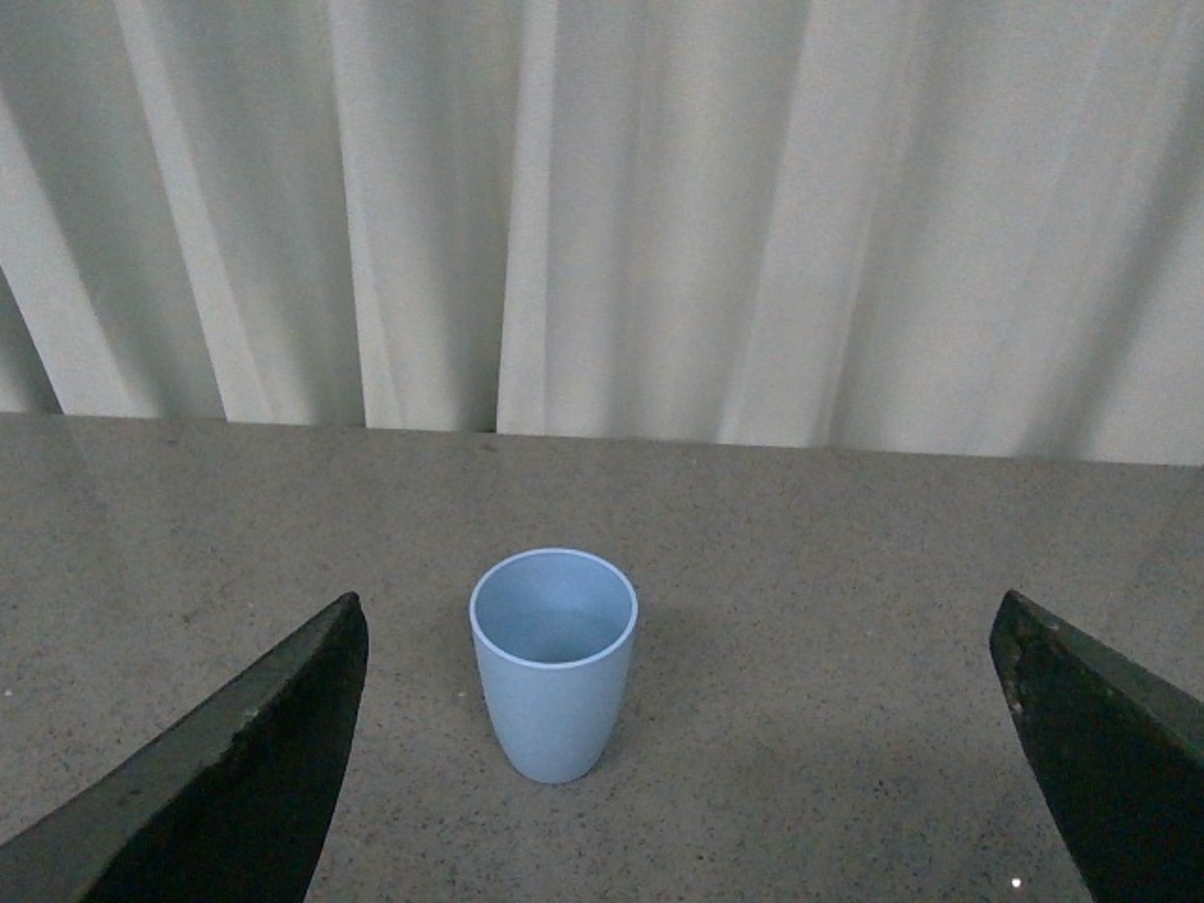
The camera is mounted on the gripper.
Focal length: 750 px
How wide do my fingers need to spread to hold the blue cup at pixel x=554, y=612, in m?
0.067 m
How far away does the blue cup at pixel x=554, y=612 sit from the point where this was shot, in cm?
40.2 cm
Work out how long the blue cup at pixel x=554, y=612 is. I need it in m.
0.116 m
